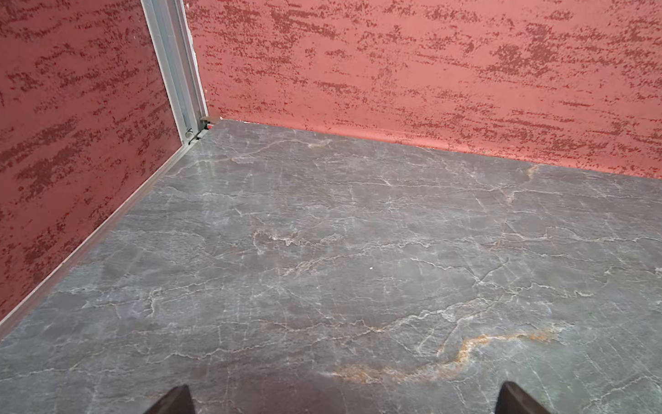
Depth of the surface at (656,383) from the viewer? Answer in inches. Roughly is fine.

Depth: 8 in.

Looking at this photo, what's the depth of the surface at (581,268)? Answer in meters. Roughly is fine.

I'd say 0.27 m.

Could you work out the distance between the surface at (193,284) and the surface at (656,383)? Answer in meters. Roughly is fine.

I get 0.33 m.

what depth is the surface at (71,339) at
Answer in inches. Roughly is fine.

Somewhere near 8 in.

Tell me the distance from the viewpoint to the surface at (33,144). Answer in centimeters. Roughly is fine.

Around 28 cm.

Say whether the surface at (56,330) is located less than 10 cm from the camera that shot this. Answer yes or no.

No.

